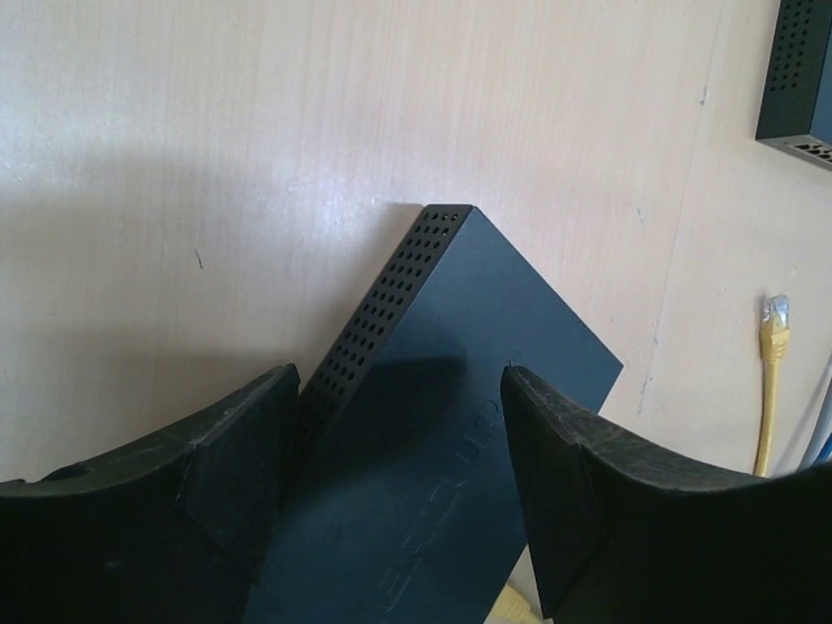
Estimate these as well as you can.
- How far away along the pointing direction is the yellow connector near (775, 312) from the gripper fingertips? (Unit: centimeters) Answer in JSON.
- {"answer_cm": 11.9}
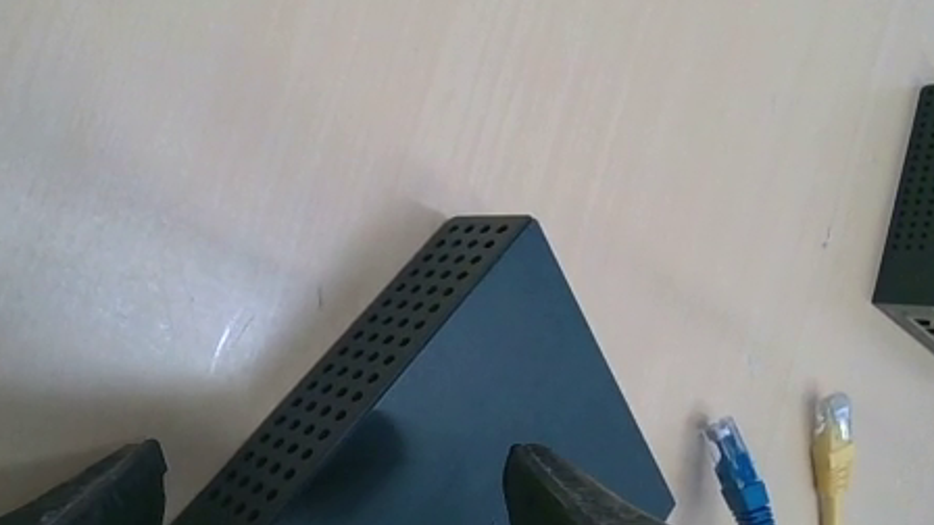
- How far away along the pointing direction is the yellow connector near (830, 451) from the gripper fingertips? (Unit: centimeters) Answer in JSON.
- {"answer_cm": 10.0}
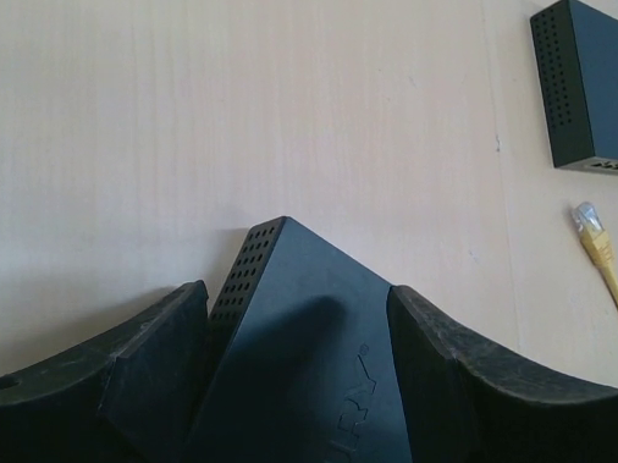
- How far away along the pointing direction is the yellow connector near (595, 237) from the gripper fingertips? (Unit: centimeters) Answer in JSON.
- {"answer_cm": 11.0}
